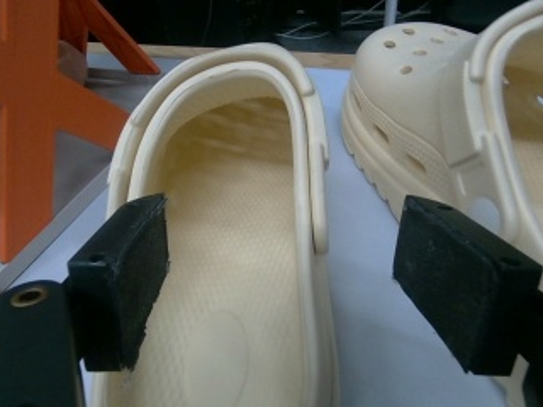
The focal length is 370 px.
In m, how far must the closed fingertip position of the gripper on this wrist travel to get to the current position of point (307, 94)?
0.06

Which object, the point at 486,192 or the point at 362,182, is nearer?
the point at 486,192

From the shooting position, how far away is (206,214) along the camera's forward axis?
0.20 meters

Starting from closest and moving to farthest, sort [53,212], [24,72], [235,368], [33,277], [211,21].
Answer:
[235,368], [24,72], [33,277], [53,212], [211,21]

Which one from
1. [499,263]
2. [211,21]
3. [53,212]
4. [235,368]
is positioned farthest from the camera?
[211,21]

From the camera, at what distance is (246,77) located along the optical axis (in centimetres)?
14.8

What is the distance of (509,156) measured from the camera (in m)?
0.13

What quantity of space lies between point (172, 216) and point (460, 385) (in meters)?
0.15

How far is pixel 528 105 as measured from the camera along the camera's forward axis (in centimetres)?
22.6

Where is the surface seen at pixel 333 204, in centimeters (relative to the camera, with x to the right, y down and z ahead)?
(3.7, 0.0, 22.7)

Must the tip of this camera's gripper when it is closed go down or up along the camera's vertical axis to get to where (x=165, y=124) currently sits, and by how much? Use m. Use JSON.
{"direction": "up", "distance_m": 0.039}

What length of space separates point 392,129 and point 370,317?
97 millimetres

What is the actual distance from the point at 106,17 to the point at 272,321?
0.33 metres

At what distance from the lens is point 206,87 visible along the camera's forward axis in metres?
0.15

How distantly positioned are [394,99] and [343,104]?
0.226 ft

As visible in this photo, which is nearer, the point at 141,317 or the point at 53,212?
the point at 141,317

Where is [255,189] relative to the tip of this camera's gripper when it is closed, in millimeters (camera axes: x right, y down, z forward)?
(-10, -15, 96)

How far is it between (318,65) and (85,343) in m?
0.38

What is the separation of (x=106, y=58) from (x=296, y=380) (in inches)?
16.20

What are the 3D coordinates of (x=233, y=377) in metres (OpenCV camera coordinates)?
(-0.014, 0.062, 0.130)

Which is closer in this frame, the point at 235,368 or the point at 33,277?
the point at 235,368

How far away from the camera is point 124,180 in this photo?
0.14 metres

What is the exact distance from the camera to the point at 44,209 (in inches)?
8.61

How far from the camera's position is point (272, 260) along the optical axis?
0.16 metres

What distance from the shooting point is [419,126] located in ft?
0.58

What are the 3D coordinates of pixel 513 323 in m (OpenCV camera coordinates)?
(0.046, 0.023, 0.074)

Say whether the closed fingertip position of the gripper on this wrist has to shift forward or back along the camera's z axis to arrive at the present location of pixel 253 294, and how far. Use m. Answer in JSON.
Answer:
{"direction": "forward", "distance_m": 0.040}
